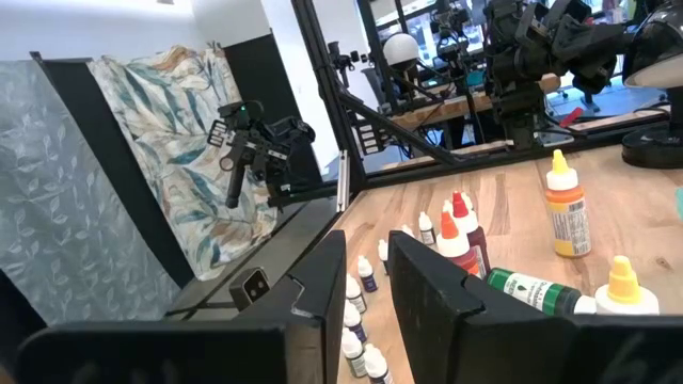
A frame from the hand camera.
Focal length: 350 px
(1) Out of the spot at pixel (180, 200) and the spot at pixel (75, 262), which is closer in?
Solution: The spot at pixel (75, 262).
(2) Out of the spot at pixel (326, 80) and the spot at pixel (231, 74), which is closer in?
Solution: The spot at pixel (326, 80).
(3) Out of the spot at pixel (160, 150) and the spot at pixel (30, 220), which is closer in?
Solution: The spot at pixel (30, 220).
